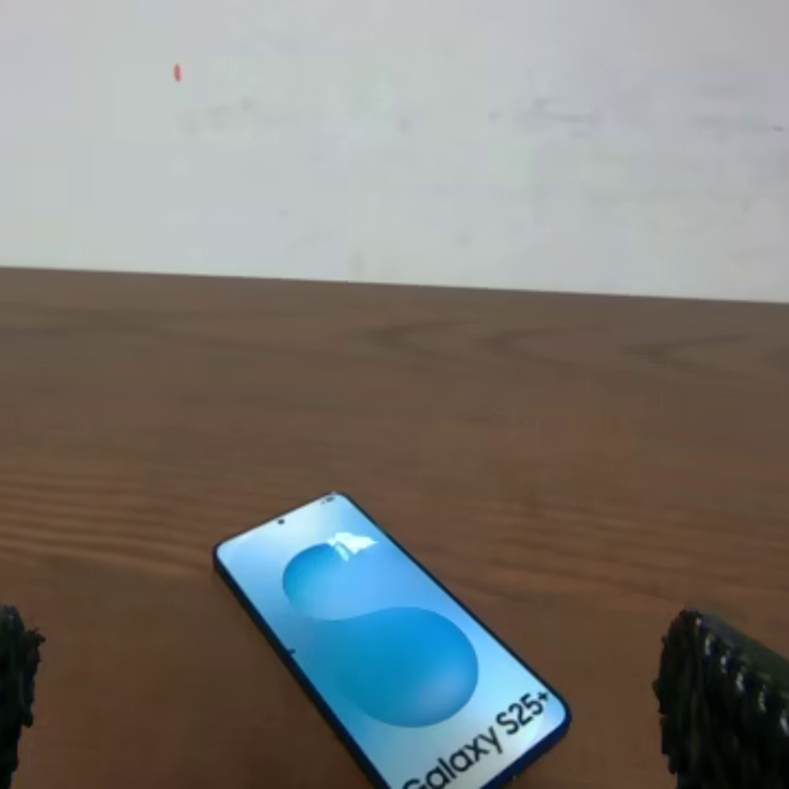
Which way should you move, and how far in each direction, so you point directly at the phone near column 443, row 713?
0.033 m right and 0.147 m down
